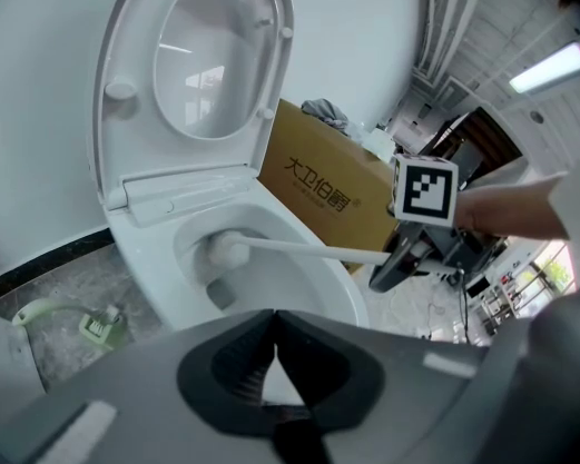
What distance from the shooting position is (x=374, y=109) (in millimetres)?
1916

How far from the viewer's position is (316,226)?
809mm

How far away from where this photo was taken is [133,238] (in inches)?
7.38

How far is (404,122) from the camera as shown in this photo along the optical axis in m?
3.601

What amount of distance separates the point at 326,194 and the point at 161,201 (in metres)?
0.630

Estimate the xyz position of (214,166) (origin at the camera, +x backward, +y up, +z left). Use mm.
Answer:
(-333, 146, 165)

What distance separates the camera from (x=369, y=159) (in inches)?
23.21

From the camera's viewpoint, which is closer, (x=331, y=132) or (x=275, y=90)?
(x=275, y=90)

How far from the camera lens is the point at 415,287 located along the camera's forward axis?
4.895ft

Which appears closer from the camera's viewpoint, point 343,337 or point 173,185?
point 343,337

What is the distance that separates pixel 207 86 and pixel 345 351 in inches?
16.88

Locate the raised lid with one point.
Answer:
[210, 43]

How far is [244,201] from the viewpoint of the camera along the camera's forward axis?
38.2 centimetres

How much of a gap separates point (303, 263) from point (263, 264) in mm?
124

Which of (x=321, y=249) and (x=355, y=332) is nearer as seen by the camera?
(x=355, y=332)

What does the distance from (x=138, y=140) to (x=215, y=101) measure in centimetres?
18.9

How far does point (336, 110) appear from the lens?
628 mm

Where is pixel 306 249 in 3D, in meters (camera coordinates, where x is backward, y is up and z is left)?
(-0.280, -0.030, -0.028)
